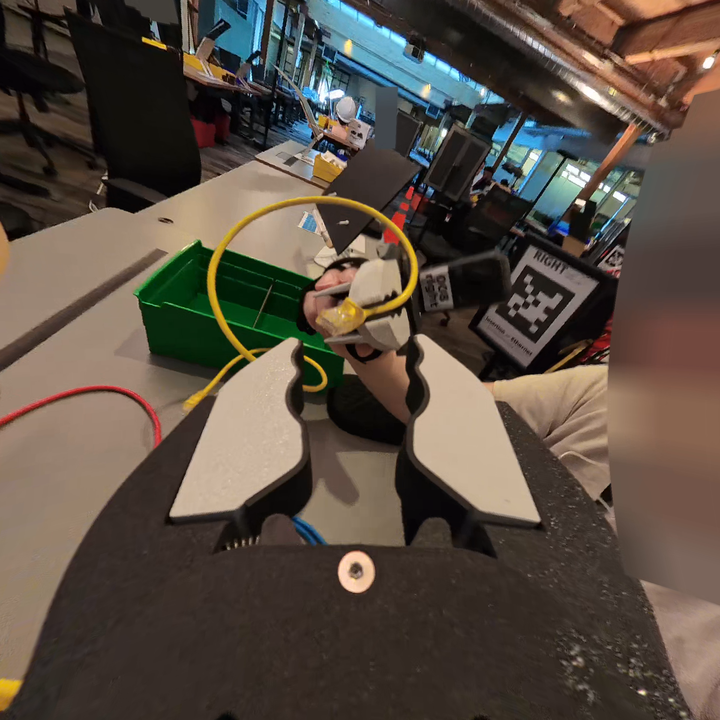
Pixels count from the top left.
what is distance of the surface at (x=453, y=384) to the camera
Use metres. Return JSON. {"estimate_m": 0.098}
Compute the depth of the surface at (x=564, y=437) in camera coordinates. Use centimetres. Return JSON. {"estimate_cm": 42.6}
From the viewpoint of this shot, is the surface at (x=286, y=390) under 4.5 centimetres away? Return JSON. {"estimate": false}
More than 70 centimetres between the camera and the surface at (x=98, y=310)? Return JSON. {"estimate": false}
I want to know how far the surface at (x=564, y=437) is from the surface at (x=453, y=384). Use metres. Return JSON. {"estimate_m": 0.429}
